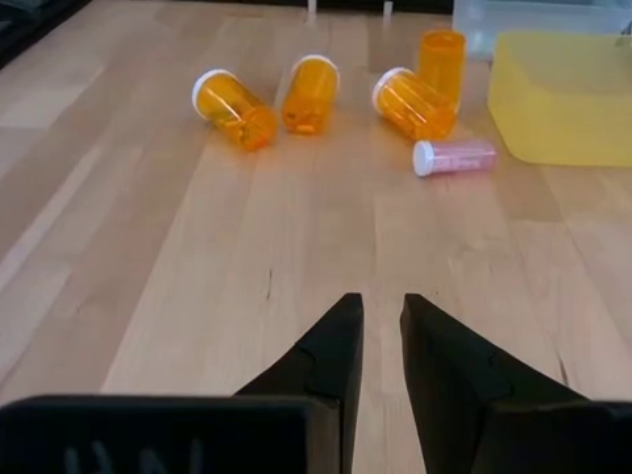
Q1. How much distance separates the camera from the orange bottle at (228,105), in centimeters? Roughly is fine. Reply in plain English.
A1. That's 35cm.

Q2. Not the length, the width: how wide is the orange bottle at (228,105), in centimeters? Roughly is fine. Reply in plain English.
A2. Roughly 4cm.

Q3. Determine the length of the orange bottle at (228,105). [centimeters] Roughly is fine. Reply in plain English.
A3. close to 8cm

Q4. If you measured straight from the yellow bin at (606,100) to the pink bottle at (462,156) with a ruler, what would you get, in centimeters? Roughly is fine. Reply in plain English.
A4. Estimated: 11cm.

